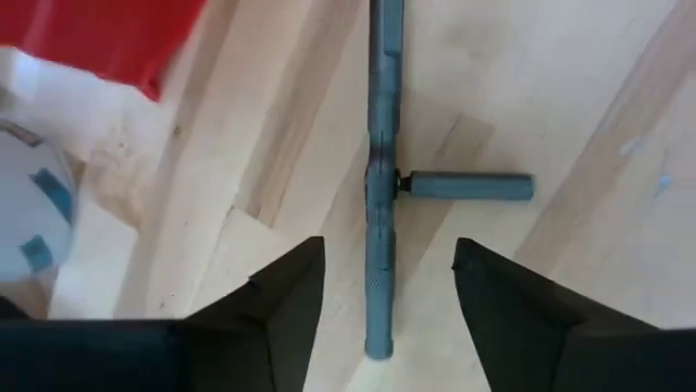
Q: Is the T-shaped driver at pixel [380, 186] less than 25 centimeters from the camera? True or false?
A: true
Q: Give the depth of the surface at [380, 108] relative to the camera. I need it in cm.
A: 12.8 centimeters
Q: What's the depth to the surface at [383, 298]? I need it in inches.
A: 5.3 inches
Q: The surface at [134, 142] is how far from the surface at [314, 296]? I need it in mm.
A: 132 millimeters
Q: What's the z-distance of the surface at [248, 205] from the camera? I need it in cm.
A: 15.6 centimeters
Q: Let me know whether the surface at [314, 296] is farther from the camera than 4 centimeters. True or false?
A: true
